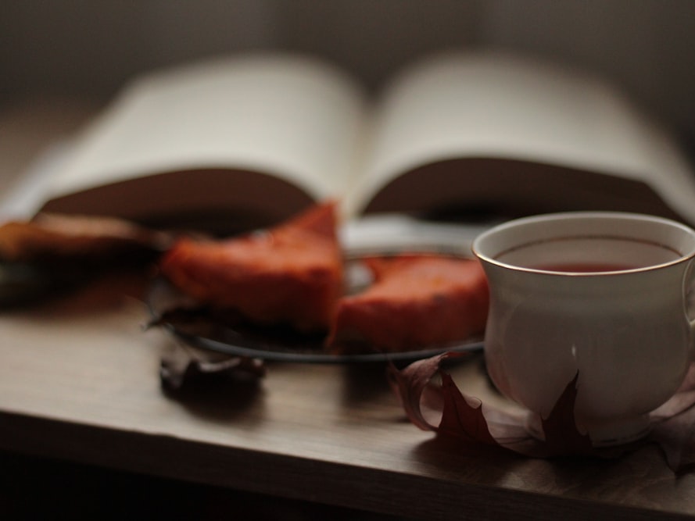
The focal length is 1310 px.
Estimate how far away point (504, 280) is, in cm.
41.0
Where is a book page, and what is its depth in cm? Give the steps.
Location: (524, 127)
Opposite edges: (384, 102), (687, 165)
Apparent size = √((687 - 384)² + (165 - 102)²) = 309 px
True size ≈ 15.4 cm
Depth = focal length · true size / apparent size = 1310 · 15.4 / 309 = 65.3 cm
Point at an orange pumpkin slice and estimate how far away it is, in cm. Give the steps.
Location: (266, 271)
Opposite edges: (163, 274), (342, 268)
Apparent size = √((342 - 163)² + (274 - 268)²) = 179 px
True size ≈ 6.9 cm
Depth = focal length · true size / apparent size = 1310 · 6.9 / 179 = 50.5 cm
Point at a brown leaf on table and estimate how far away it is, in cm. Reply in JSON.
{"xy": [560, 423], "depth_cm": 40.3}
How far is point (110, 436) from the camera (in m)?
0.447
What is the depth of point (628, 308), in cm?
40.0
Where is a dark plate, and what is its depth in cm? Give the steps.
Location: (269, 337)
Opposite edges: (152, 319), (480, 349)
Apparent size = √((480 - 152)² + (349 - 319)²) = 329 px
True size ≈ 12.6 cm
Depth = focal length · true size / apparent size = 1310 · 12.6 / 329 = 50.2 cm
